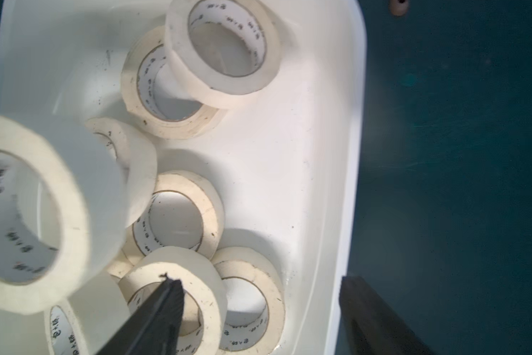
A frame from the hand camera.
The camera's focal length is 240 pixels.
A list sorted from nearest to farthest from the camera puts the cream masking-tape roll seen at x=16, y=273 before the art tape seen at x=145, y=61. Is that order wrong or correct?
correct
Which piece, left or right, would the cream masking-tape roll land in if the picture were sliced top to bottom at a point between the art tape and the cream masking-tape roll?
left
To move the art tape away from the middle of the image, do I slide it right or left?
left
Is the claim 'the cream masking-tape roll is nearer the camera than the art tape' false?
no
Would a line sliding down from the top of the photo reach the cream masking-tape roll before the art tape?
no
